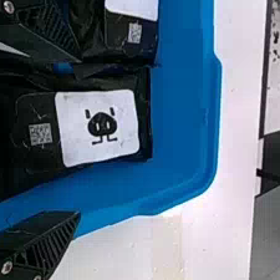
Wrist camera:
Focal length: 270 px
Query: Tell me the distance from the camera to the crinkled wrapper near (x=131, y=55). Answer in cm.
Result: The crinkled wrapper near (x=131, y=55) sits 21.8 cm from the camera.
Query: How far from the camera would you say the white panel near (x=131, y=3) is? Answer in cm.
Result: In this image, the depth of the white panel near (x=131, y=3) is roughly 20.2 cm.
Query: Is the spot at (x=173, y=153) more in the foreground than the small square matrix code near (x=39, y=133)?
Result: No
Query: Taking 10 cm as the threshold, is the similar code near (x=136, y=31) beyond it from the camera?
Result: Yes
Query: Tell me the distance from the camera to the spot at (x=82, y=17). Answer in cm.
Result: The range from the camera to the spot at (x=82, y=17) is 19.7 cm.
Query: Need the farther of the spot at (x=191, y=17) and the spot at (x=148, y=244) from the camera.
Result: Between the spot at (x=191, y=17) and the spot at (x=148, y=244), the greater distance from the camera belongs to the spot at (x=148, y=244).
